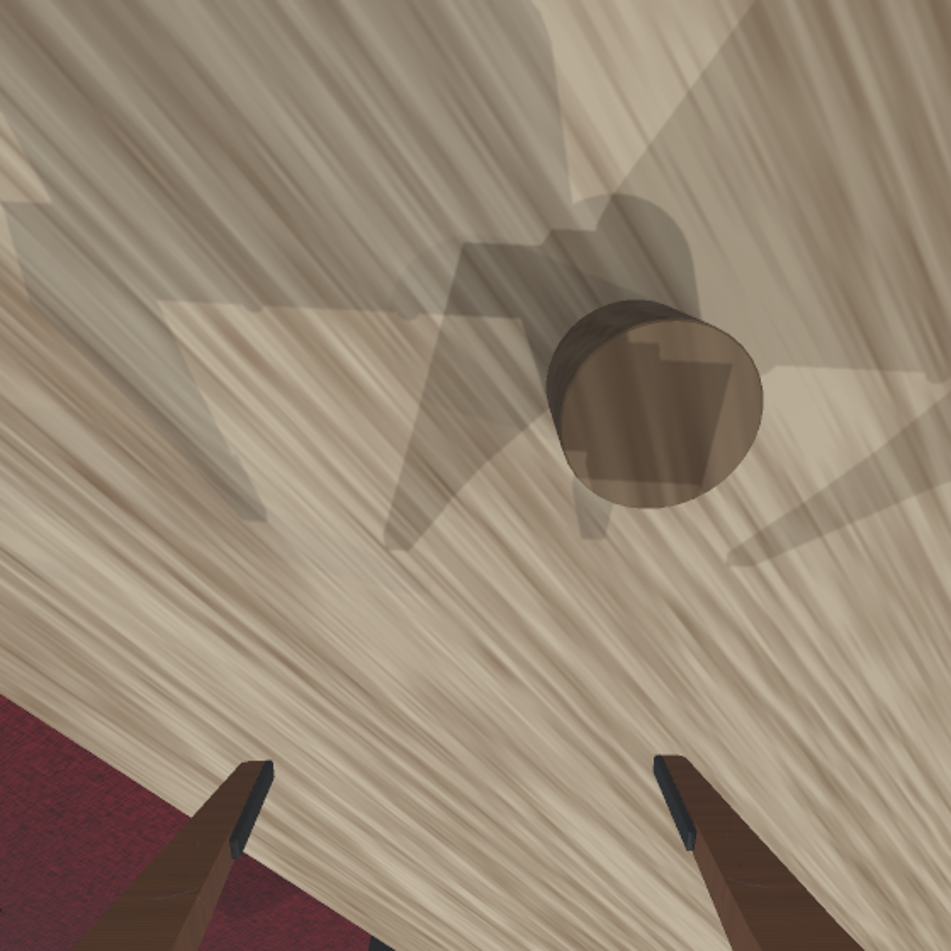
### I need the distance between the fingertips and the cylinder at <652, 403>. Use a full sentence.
The separation between the fingertips and the cylinder at <652, 403> measures 91 millimeters.

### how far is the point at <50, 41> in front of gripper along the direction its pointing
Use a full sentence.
The remaining forward travel before the fingers are even with the point at <50, 41> is 29 millimeters.

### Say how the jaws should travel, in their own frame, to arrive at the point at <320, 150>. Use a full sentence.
For the tool tip to get to the point at <320, 150>, move it 30 millimeters to the left, 134 millimeters up and 30 millimeters forward.

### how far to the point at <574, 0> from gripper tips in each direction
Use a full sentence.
Reaching the point at <574, 0> means the fingers travel 22 millimeters to the right, 158 millimeters up and 23 millimeters forward.

